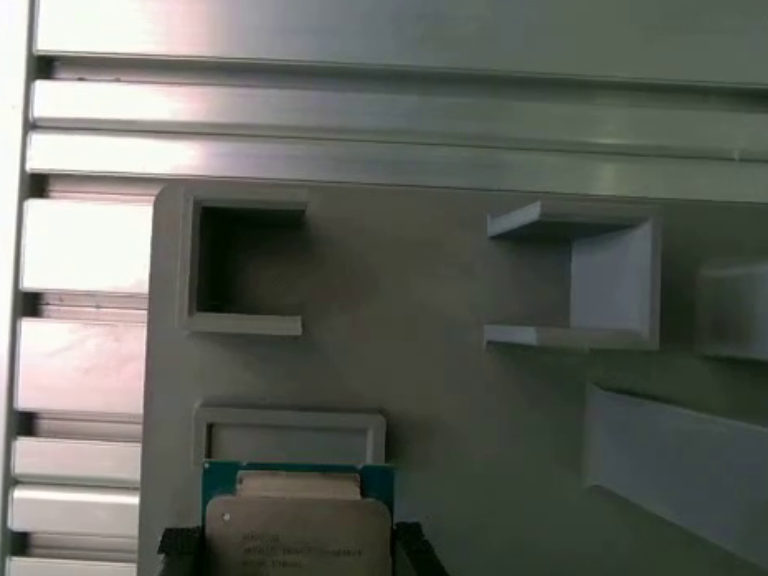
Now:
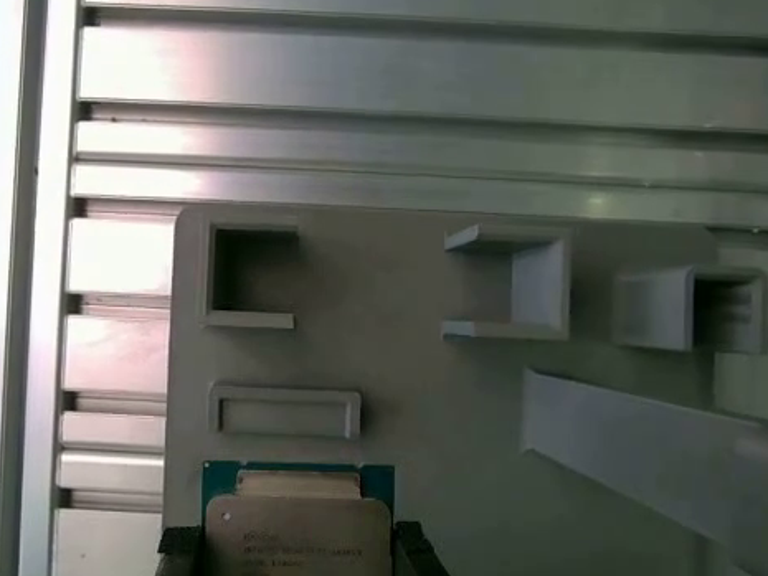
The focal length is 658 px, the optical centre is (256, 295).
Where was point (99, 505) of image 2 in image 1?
[60, 552]
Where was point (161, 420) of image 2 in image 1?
[135, 447]
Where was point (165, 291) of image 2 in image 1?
[142, 288]
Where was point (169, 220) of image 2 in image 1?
[146, 200]
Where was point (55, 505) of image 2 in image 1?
[6, 553]
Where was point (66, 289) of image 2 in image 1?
[21, 286]
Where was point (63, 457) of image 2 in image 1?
[16, 493]
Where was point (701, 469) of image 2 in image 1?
out of view
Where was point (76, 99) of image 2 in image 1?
[33, 53]
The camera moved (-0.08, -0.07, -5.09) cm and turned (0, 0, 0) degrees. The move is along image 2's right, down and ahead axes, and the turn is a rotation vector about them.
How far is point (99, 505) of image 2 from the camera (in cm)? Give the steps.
Same point in image 1: (60, 552)
Lens distortion: small
Corrected for the turn = (60, 552) rotated by (0, 0, 0) degrees = (60, 552)
Disparity in y = 552 - 505 = 47 px
Pixels from centre = 552 - 295 = 257 px
Depth = (focal length × move down - pixels from centre × move ahead) / disparity = (658 × (-0.07) - 257 × (-5.09)) / 47 = (-46.06 - (-1308.13)) / 47 = 1262.07 / 47 = 26.9 cm
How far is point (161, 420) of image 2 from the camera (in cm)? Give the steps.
Same point in image 1: (135, 447)
Lens distortion: small
Corrected for the turn = (135, 447) rotated by (0, 0, 0) degrees = (135, 447)
Disparity in y = 447 - 420 = 27 px
Pixels from centre = 447 - 295 = 152 px
Depth = (focal length × move down - pixels from centre × move ahead) / disparity = (658 × (-0.07) - 152 × (-5.09)) / 27 = (-46.06 - (-773.68)) / 27 = 727.62 / 27 = 26.9 cm
